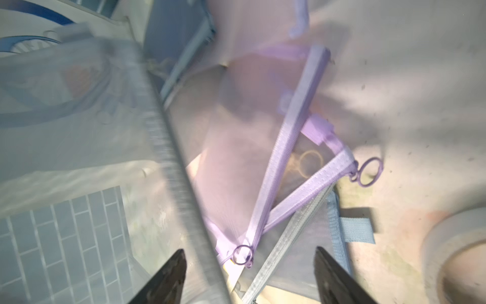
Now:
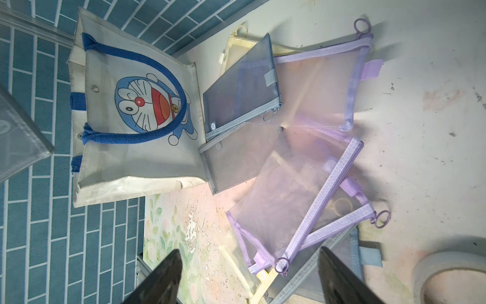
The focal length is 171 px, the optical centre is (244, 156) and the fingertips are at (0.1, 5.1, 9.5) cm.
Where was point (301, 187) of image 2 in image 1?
[254, 145]
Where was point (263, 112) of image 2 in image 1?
[196, 52]
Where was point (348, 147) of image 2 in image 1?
[306, 66]
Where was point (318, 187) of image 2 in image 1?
[273, 140]
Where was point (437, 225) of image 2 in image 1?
[462, 166]
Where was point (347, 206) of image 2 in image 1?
[316, 161]
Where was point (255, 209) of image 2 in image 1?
[208, 188]
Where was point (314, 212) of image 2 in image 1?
[272, 178]
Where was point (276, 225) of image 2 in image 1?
[233, 204]
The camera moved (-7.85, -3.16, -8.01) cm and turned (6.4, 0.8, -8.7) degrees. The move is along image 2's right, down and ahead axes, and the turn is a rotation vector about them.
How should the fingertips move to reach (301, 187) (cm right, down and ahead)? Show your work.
Match in image 1: (254, 145)
Lens distortion: small
Corrected for the turn = (254, 145) rotated by (-6.4, -0.8, 8.7) degrees = (252, 166)
Disparity in x = 252 - 301 = -49 px
Pixels from centre = 252 - 244 = 8 px
Depth = (focal length · move right - pixels from centre · move ahead) / disparity = (171 · (-7.85) - 8 · (-8.01)) / (-49) = (-1342.35 - (-64.08)) / (-49) = -1278.27 / (-49) = 26.1 cm
Right of the camera ≈ 8.6 cm
Down from the camera ≈ 4.3 cm
Offset = (right, down, depth) - fingertips = (8.6, 4.3, 26.1) - (0.1, 5.1, 9.5) = (8.5, -0.8, 16.6) cm
Between the fingers? no
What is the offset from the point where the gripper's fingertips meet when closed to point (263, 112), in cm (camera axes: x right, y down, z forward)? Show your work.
Match in image 1: (196, 52)
Lens distortion: small
Corrected for the turn = (196, 52) rotated by (-6.4, -0.8, 8.7) degrees = (210, 71)
Disparity in x = 210 - 263 = -53 px
Pixels from centre = 210 - 244 = -34 px
Depth = (focal length · move right - pixels from centre · move ahead) / disparity = (171 · (-7.85) - (-34) · (-8.01)) / (-53) = (-1342.35 - 272.34) / (-53) = -1614.69 / (-53) = 30.5 cm
Right of the camera ≈ 3.2 cm
Down from the camera ≈ -7.2 cm
Offset = (right, down, depth) - fingertips = (3.2, -7.2, 30.5) - (0.1, 5.1, 9.5) = (3.1, -12.3, 21.0) cm
Between the fingers? no
